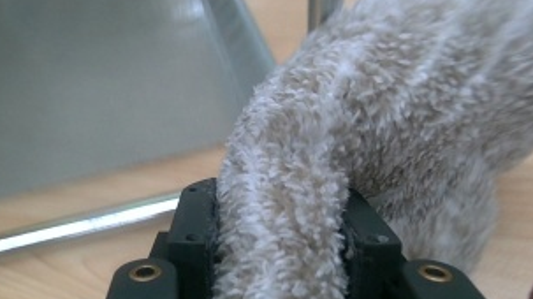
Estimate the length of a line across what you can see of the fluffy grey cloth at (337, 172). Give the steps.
Real size ≈ 7.5 cm
Endpoints: (243, 111), (476, 261)
Size in pixels = √((476 − 243)² + (261 − 111)²) = 277 px
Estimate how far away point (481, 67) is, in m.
0.089
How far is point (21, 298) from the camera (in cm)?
14.6
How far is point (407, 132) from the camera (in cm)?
9.0
